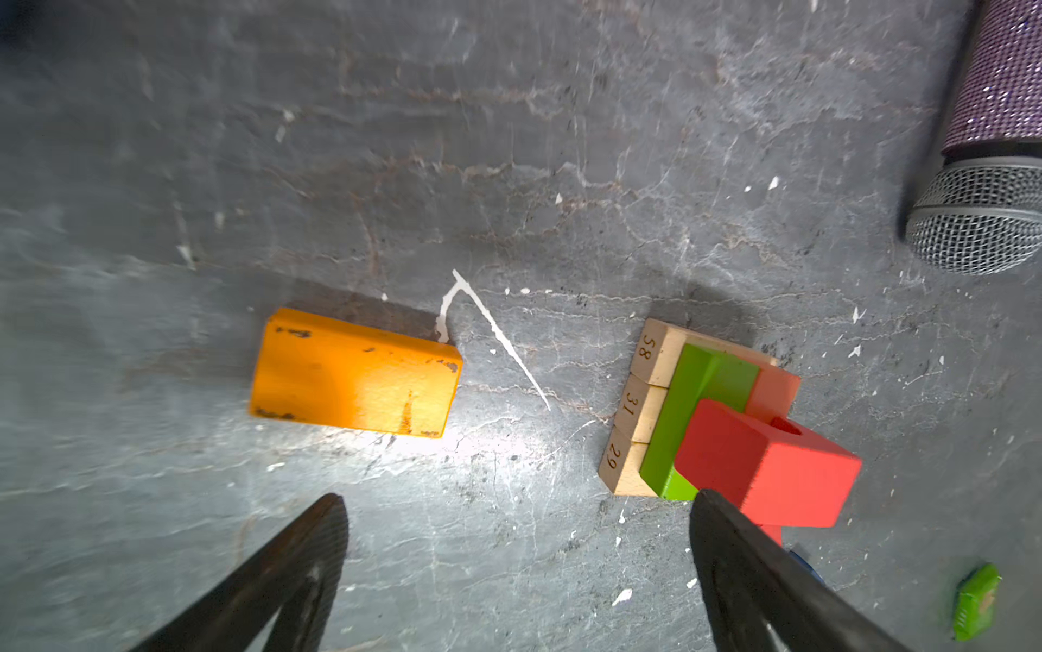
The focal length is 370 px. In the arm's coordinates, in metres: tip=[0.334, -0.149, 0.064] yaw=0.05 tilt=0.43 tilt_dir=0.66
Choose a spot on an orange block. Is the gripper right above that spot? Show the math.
Orange block: pixel (355, 375)
Where the gripper would land: (467, 415)
Offset right in the image ≈ -0.038 m
Offset up in the image ≈ 0.027 m
Image right, in the arm's axes = (cos(yaw), sin(yaw)) = (cos(0.05), sin(0.05)) = (0.999, 0.050)
Image up, in the arm's axes = (-sin(yaw), cos(yaw)) = (-0.050, 0.999)
Move = offset right × image right + offset up × image up = -0.038 × (0.999, 0.050) + 0.027 × (-0.050, 0.999) = (-0.039, 0.025) m
Goal = tip + move = (0.334, -0.149) + (-0.039, 0.025) = (0.295, -0.124) m
Length of the move = √((-0.039)² + 0.025²) = 0.046 m
Lined up (within 0.02 m)? 0.046 ≥ 0.02, so no
